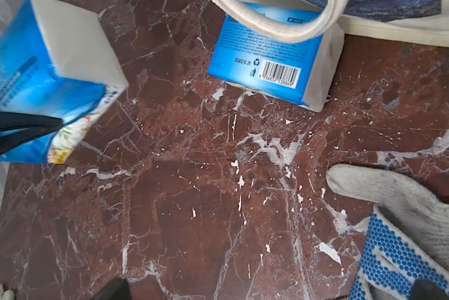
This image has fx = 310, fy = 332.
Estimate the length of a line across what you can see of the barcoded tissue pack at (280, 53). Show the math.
Real size ≈ 13.9 cm
Opposite edges: (220, 35), (335, 71)
Apparent size = √((335 − 220)² + (71 − 35)²) = 121 px
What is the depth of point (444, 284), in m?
0.26
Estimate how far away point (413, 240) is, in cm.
28.3
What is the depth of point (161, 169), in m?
0.46
